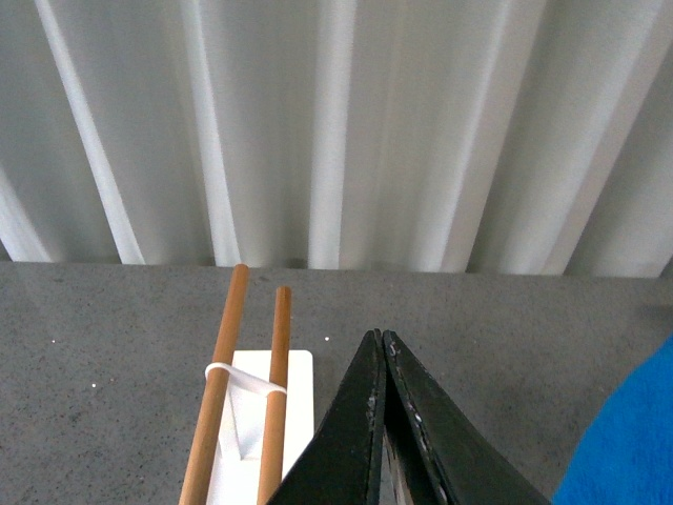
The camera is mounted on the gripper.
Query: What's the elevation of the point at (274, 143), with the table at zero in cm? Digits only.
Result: 19.5
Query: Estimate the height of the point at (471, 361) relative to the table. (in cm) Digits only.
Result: 0.0
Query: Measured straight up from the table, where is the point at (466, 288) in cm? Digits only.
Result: 0.0
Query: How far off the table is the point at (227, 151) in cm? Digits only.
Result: 19.5
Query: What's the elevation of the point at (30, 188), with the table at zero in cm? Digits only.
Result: 12.5
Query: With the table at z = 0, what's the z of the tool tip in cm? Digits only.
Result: 30.3
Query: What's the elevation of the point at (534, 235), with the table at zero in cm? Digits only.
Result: 7.5
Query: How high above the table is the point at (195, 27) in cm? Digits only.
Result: 32.8
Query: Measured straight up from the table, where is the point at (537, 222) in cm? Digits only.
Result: 9.7
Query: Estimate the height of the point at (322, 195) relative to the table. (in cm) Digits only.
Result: 13.1
